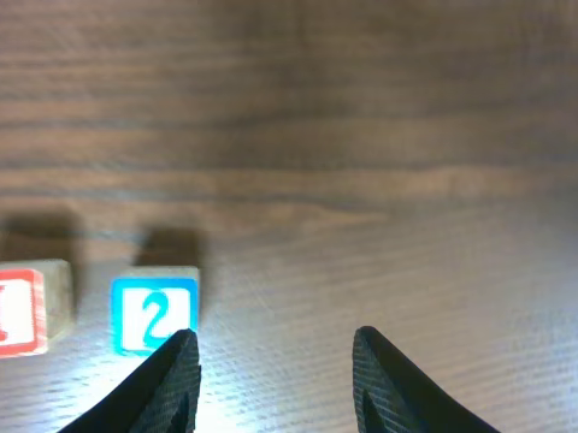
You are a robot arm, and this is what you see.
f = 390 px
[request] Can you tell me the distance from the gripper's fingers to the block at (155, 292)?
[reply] ~62mm
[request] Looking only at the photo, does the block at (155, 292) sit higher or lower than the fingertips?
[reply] higher
